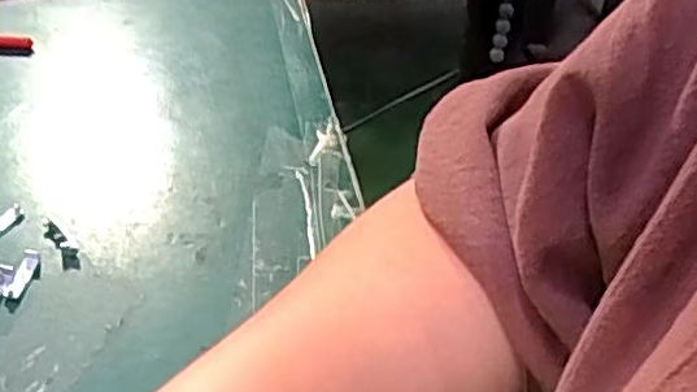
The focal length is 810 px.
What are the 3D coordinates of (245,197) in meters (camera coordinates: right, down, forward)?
(-0.055, 0.001, 0.429)

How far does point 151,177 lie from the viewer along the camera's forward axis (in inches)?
17.04

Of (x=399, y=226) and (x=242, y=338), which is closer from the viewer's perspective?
(x=242, y=338)

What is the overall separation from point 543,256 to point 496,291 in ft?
0.10

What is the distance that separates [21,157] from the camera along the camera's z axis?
0.44m

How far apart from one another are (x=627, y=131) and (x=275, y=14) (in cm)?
39.6

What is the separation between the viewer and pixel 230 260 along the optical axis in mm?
391

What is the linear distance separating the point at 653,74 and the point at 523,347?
0.10 m

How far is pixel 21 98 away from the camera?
495 mm

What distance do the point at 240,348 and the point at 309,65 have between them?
0.32m

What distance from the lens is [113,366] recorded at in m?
0.33

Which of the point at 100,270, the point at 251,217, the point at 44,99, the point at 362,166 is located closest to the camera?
the point at 100,270

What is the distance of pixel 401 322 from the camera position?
280 millimetres

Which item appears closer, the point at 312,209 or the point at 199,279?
the point at 199,279

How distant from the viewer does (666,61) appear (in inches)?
9.28

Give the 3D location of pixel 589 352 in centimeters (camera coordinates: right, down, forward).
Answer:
(6.7, 4.3, 24.0)

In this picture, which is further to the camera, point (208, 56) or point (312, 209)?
point (208, 56)

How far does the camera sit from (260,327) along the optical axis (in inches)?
10.50

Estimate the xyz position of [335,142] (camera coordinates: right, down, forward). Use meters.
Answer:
(-0.008, -0.032, 0.479)

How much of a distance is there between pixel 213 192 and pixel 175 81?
11.5 cm

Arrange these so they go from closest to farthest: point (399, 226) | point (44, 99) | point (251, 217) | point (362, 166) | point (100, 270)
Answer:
point (399, 226), point (100, 270), point (251, 217), point (44, 99), point (362, 166)

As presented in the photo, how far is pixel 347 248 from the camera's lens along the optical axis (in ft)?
1.01

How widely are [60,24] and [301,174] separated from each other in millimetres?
245
